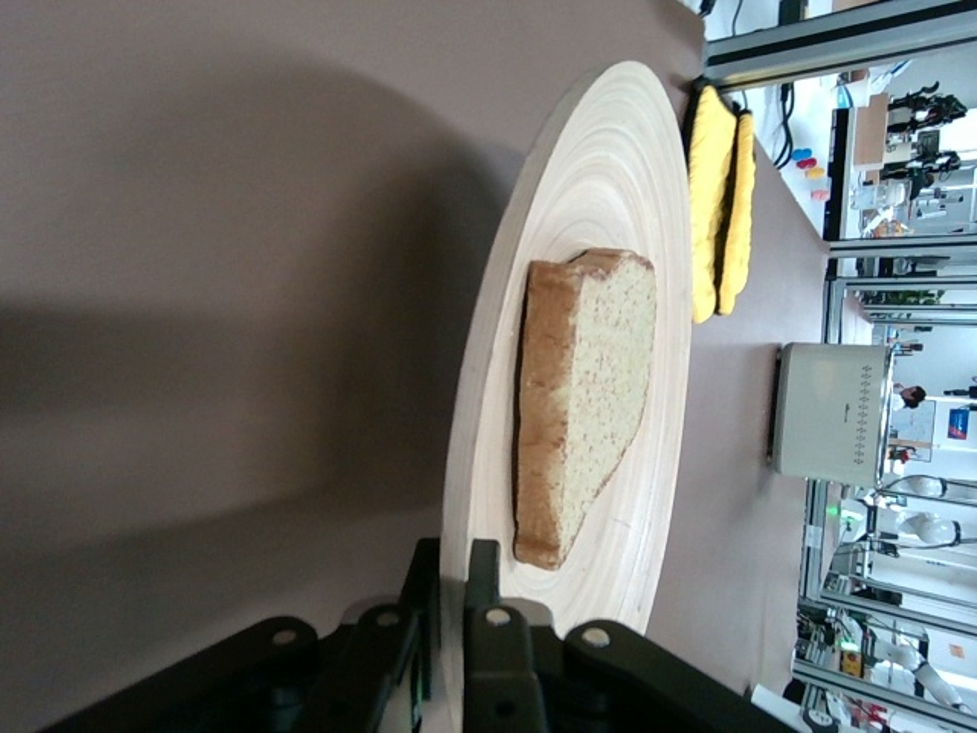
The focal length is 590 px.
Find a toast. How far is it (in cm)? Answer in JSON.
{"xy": [588, 384], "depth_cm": 21.4}
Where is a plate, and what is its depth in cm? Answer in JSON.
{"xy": [611, 200], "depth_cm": 25.2}
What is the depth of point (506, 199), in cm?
33.3
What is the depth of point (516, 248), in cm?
16.2
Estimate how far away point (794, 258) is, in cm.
120.0
